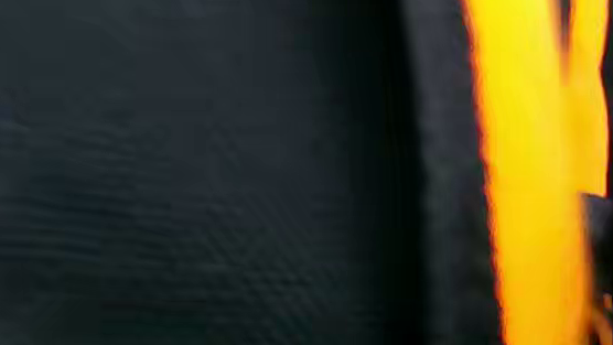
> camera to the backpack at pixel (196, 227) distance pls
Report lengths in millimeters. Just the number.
57
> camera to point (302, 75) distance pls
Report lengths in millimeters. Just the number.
62
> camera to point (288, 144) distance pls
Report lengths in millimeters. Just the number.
61
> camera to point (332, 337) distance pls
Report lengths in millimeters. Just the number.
60
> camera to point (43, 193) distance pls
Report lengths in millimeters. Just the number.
55
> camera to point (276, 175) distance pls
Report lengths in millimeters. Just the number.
60
